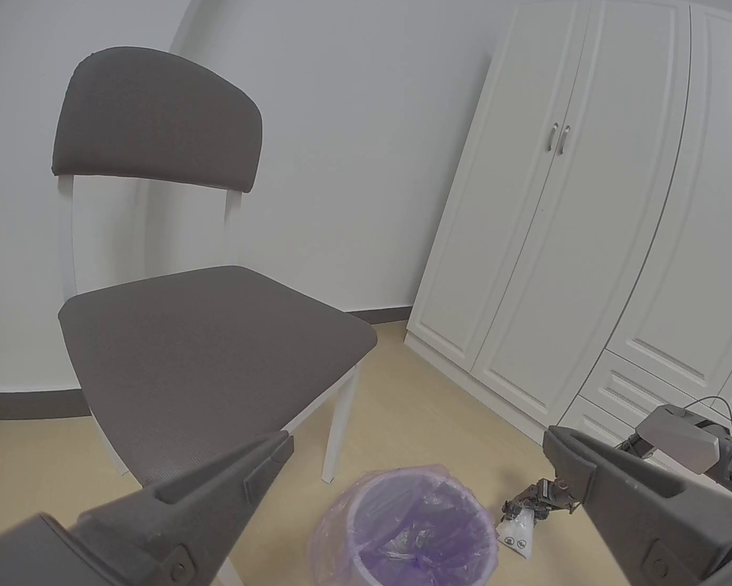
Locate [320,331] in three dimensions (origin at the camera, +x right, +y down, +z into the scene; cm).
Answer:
(-6.9, 5.7, 41.3)

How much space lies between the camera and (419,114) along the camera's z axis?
106.5 centimetres

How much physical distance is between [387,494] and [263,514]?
0.317 m

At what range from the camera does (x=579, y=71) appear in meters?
0.612

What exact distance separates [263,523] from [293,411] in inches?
17.05

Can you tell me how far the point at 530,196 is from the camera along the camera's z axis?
2.714 ft

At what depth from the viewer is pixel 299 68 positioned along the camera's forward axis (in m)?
0.750

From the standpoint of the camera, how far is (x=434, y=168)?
1.246 m

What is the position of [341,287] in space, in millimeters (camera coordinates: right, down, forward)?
(-113, -27, 1262)

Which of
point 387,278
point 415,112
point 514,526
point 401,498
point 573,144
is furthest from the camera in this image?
point 387,278

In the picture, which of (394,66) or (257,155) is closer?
(257,155)

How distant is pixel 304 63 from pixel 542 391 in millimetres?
1387

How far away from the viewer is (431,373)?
1.151m

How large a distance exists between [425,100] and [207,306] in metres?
1.187

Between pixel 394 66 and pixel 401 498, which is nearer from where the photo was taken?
pixel 401 498

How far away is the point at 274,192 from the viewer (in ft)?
2.985

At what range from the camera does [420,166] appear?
3.943ft

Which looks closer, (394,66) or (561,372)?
(561,372)

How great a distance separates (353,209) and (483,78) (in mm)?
1033

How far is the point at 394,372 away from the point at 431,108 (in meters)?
1.181

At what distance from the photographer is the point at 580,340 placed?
0.705m

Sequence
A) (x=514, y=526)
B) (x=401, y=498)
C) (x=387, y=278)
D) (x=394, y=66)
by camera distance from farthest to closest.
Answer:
(x=387, y=278)
(x=394, y=66)
(x=514, y=526)
(x=401, y=498)

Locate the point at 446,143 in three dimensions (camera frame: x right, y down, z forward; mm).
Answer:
(375, -743, 1218)
